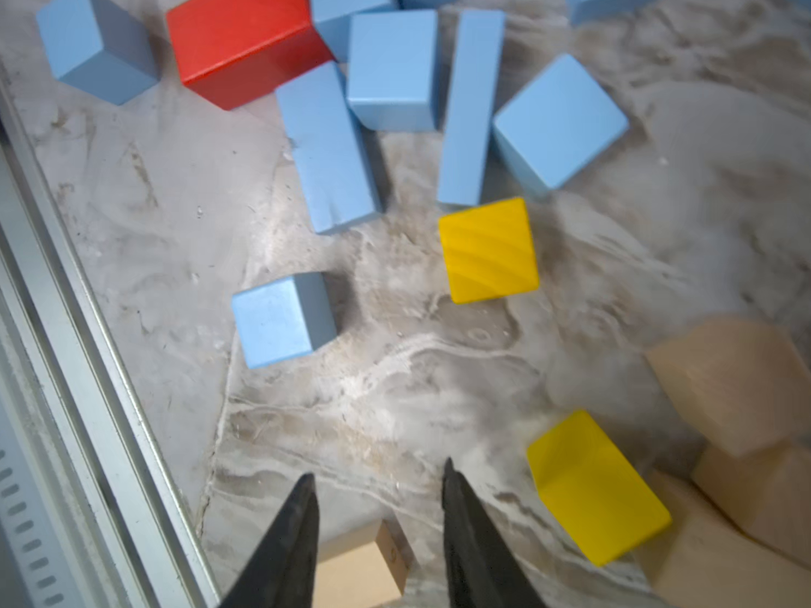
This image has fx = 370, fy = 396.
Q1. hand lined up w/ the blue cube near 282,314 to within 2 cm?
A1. no

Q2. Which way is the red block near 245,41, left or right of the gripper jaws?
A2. The red block near 245,41 is positioned to the gripper's left.

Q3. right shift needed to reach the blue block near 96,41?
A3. no

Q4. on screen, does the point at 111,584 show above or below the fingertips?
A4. The point at 111,584 appears below the fingertips in the picture.

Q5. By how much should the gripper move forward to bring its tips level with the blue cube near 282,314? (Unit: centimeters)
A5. The forward offset of the blue cube near 282,314 from the gripper's fingertips along the gripper's axis is 6.1 cm.

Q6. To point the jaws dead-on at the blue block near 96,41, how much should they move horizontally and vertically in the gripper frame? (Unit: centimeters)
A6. To line the gripper up with the blue block near 96,41 in its own frame, it should move 12.3 cm to the left and 10.4 cm up.

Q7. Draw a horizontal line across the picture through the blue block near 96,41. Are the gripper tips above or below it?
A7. In the picture, the gripper tips are below the blue block near 96,41.

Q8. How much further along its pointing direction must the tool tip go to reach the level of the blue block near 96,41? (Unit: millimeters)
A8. Depth-wise, along the approach, the blue block near 96,41 lies in front of the fingers by 119 mm.

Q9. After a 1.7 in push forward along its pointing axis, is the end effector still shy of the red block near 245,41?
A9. yes

